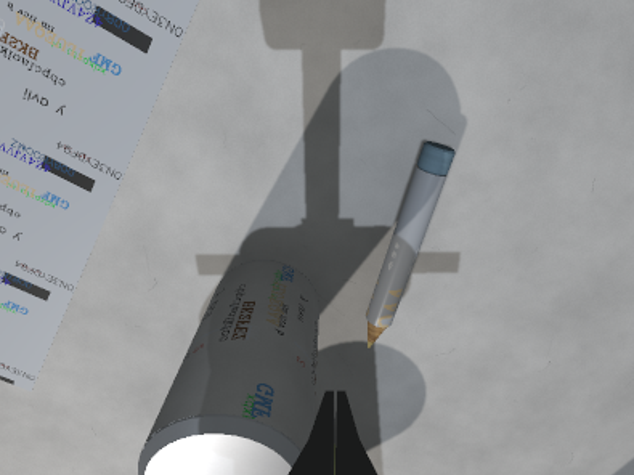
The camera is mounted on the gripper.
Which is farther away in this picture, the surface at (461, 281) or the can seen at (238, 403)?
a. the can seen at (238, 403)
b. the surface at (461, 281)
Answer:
b.
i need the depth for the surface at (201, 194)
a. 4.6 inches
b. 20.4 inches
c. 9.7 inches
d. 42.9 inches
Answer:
c.
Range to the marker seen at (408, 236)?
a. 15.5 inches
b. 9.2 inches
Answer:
b.
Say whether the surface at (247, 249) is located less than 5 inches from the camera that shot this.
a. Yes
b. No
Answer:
b.
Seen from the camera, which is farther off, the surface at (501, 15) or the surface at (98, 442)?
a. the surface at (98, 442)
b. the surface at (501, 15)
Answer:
a.
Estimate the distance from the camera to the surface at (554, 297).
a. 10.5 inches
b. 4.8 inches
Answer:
a.
